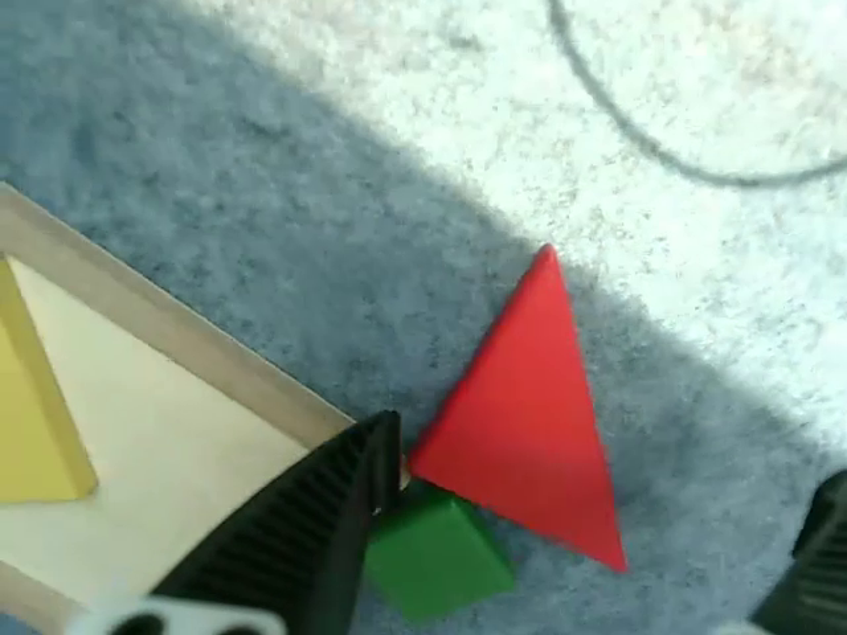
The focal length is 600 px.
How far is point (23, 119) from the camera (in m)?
0.129
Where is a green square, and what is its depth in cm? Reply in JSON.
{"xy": [437, 561], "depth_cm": 16.2}
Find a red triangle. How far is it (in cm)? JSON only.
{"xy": [510, 443], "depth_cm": 14.8}
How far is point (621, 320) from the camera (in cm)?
14.4
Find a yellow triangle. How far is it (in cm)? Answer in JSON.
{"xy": [45, 466], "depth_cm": 15.4}
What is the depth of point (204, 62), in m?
0.124
